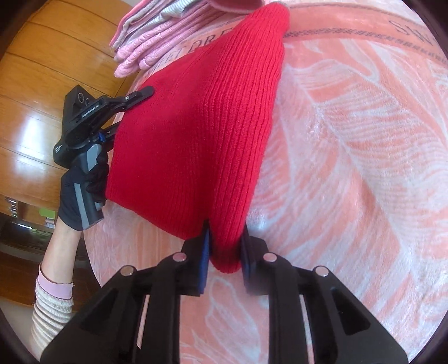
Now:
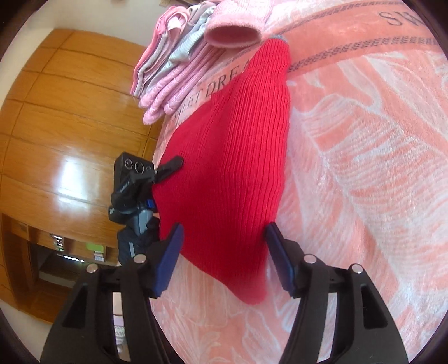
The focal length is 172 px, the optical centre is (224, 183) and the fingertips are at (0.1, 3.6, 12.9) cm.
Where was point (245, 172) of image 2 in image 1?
[234, 101]
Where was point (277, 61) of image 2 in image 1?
[279, 19]
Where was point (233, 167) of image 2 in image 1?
[220, 94]
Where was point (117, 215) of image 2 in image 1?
[64, 152]
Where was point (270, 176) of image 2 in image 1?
[261, 111]
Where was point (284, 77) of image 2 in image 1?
[284, 37]
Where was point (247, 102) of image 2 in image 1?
[244, 40]
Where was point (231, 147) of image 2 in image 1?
[220, 75]
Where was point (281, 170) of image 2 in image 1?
[271, 112]
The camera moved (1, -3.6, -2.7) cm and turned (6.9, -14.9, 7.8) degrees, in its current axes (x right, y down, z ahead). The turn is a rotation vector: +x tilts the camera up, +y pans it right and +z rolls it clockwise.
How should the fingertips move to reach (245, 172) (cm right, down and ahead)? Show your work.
Same point in image 1: (234, 101)
Lens distortion: too large to triangulate
Depth by eye ~ 13.5 cm
Right of the camera = (x - centre x) * depth / focal length = (245 - 224) * 13.5 / 172 = 1.6 cm
Down from the camera = (y - centre y) * depth / focal length = (172 - 183) * 13.5 / 172 = -0.9 cm
From the fingertips = (right, down, depth) - fingertips = (1.6, -0.9, 13.5) - (0.1, 3.6, 12.9) = (1.5, -4.5, 0.6) cm
Between the fingers? no
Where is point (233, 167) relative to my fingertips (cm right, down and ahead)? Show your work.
Same point in image 1: (220, 94)
Lens distortion: too large to triangulate
Depth by eye ~ 13.9 cm
Right of the camera = (x - centre x) * depth / focal length = (233 - 224) * 13.9 / 172 = 0.7 cm
Down from the camera = (y - centre y) * depth / focal length = (167 - 183) * 13.9 / 172 = -1.3 cm
From the fingertips = (right, down, depth) - fingertips = (0.7, -1.3, 13.9) - (0.1, 3.6, 12.9) = (0.6, -4.9, 1.0) cm
Between the fingers? no
